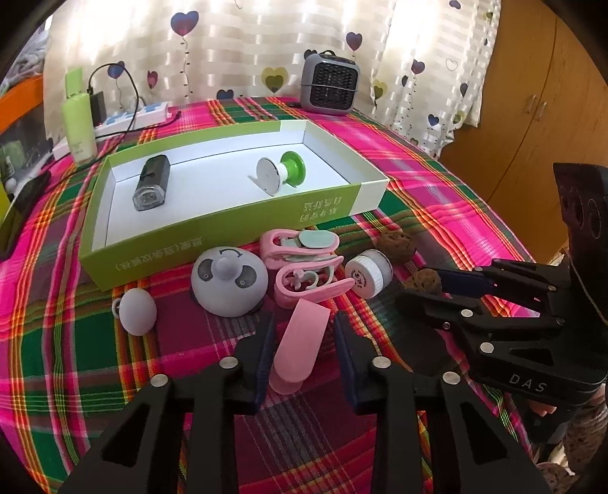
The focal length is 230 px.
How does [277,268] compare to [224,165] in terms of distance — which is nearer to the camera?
[277,268]

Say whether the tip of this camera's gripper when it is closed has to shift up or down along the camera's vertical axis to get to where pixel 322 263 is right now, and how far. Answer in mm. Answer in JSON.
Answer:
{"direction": "up", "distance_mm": 32}

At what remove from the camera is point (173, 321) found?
0.382ft

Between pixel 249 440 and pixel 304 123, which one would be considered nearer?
pixel 249 440

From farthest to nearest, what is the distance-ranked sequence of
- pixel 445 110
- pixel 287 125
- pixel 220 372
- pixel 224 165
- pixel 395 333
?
pixel 445 110, pixel 287 125, pixel 224 165, pixel 395 333, pixel 220 372

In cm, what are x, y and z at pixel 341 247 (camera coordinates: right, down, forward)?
(2.8, -0.8, 17.4)

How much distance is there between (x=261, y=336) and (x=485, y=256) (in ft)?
0.834

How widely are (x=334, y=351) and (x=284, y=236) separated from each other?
76 millimetres

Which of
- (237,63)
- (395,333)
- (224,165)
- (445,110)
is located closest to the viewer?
(395,333)

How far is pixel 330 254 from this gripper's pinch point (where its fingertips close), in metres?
0.044

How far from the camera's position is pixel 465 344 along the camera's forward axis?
9.0 centimetres

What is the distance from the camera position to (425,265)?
177 mm

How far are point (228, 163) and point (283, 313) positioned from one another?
0.570 feet

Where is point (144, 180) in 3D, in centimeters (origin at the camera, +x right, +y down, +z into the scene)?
(-13.6, -6.6, 15.8)

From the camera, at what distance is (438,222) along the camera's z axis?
0.225 metres

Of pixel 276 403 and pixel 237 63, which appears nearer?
pixel 276 403

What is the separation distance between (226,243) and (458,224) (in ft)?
0.831

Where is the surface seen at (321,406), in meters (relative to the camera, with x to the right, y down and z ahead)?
(0.009, 0.075, 0.102)

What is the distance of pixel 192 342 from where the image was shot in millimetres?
112

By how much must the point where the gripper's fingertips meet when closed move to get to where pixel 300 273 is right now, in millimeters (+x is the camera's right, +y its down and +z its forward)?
(-2, -26, 3)

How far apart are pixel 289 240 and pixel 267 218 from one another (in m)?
0.022

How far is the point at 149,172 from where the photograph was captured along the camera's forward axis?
0.166 m

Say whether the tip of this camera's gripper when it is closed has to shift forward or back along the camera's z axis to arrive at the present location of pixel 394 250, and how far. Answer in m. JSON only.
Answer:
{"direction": "forward", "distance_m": 0.029}

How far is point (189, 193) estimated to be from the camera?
0.611 ft

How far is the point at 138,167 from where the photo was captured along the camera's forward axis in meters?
0.189

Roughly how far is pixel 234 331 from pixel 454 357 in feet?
0.479

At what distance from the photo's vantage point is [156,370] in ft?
0.317
